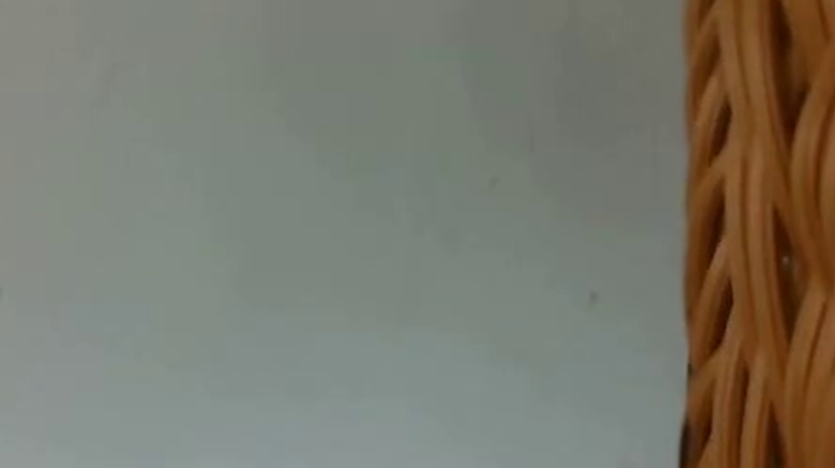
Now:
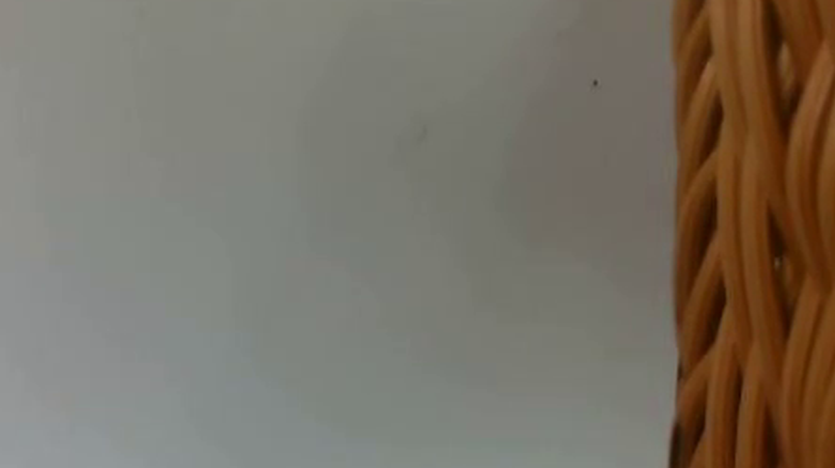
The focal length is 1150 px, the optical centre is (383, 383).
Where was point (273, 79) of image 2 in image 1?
out of view
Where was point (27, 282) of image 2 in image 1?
out of view
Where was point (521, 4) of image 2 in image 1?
out of view
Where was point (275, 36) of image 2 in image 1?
out of view
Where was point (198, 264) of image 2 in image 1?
out of view
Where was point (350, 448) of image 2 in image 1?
out of view
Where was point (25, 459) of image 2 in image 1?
out of view
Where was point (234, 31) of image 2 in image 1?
out of view
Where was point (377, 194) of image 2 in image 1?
out of view
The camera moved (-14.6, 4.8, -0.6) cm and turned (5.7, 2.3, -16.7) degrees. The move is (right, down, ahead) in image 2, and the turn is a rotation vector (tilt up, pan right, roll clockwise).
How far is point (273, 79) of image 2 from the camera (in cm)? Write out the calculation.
Match in image 1: out of view, so can't triangulate
Depth ≈ 25.0 cm
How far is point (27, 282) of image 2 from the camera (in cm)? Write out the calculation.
Match in image 1: out of view, so can't triangulate
Depth ≈ 23.2 cm
